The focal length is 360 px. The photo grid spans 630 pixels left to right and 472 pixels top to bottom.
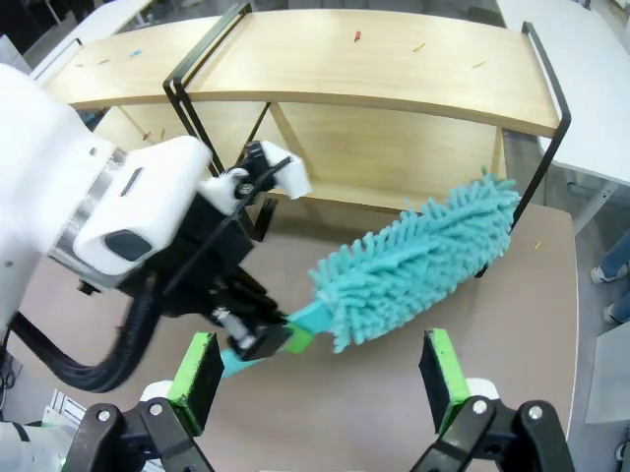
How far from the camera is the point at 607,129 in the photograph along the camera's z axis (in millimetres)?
687

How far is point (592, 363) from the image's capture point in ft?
3.632

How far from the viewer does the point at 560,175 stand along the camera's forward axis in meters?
1.600

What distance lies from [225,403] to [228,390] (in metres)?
0.021

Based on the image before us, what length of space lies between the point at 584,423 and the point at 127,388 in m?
1.517

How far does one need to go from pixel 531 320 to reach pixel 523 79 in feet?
1.264

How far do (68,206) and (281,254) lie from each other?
0.467m

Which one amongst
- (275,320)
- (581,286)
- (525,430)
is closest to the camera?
(525,430)

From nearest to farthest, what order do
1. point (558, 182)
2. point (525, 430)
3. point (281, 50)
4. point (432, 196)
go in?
point (525, 430) → point (281, 50) → point (432, 196) → point (558, 182)

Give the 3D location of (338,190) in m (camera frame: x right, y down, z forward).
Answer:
(0.025, -0.071, 0.479)

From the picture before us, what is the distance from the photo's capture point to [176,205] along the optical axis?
0.553ft

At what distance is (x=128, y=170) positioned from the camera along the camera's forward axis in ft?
0.604

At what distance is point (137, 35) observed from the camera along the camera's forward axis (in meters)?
0.464

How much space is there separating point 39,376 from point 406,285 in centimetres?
74.4

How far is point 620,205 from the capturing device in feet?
4.737

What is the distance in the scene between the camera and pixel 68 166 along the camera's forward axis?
16.6cm

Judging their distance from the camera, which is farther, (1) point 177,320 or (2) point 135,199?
(1) point 177,320

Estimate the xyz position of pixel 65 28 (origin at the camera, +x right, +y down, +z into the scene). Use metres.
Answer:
(-2.898, -2.449, 2.782)

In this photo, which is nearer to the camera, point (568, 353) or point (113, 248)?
point (113, 248)

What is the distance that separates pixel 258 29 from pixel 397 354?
1.631 ft

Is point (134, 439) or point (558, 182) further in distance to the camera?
point (558, 182)

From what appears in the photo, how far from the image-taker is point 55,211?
16.1 cm

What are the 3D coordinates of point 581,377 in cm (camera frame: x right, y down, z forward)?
(104.9, 54.0, 109.1)
